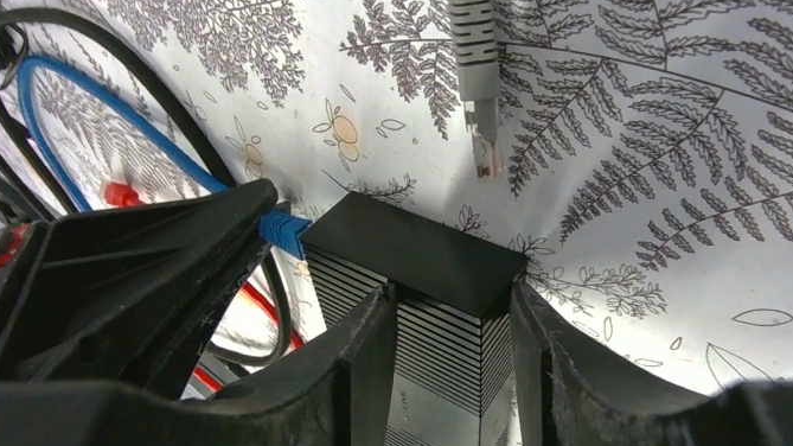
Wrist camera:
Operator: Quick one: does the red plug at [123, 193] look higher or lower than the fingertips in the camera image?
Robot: higher
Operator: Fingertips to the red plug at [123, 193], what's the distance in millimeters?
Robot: 242 mm
